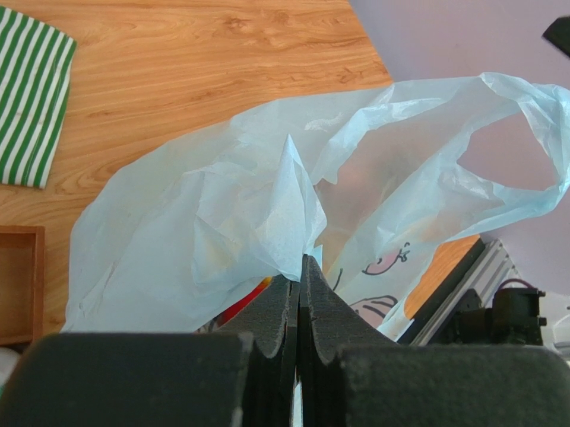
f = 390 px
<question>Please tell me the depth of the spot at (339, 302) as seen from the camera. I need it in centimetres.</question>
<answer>10.0 centimetres</answer>
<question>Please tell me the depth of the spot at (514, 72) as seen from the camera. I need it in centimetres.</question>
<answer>71.8 centimetres</answer>
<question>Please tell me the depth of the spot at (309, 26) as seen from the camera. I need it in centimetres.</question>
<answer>73.6 centimetres</answer>
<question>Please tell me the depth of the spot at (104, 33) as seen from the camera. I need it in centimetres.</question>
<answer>48.2 centimetres</answer>
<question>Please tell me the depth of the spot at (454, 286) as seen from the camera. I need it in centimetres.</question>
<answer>72.7 centimetres</answer>
